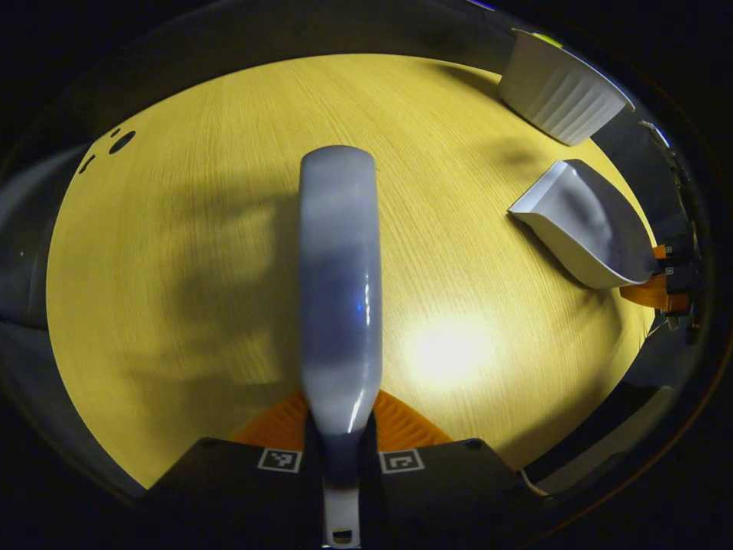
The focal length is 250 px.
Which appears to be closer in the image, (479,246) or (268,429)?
(268,429)

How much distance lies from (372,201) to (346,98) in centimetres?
17.5

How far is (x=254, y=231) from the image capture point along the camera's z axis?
144 mm

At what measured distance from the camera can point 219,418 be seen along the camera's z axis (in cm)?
11.4

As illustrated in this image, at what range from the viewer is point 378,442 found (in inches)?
2.94

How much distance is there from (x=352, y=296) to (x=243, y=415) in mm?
118

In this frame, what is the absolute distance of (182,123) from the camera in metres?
0.156

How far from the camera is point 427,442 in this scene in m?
0.074

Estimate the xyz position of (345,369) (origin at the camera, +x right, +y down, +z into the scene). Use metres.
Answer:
(-0.008, 0.045, 0.095)

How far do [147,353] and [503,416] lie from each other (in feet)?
0.904

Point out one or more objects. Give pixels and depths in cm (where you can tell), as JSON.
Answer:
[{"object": "bin", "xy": [561, 95]}, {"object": "small grey broom", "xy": [340, 283], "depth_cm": 10.1}, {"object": "dustpan", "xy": [588, 225]}, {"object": "wooden desktop", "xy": [198, 229], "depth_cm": 14.0}]

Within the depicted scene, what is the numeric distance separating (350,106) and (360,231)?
17.8 cm

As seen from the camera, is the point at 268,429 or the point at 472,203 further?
the point at 472,203

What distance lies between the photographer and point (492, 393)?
0.142m

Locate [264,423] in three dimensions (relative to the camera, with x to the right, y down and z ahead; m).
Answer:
(-0.043, 0.074, 0.081)

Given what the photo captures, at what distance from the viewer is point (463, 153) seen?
18.6 cm

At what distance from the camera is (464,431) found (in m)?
0.133
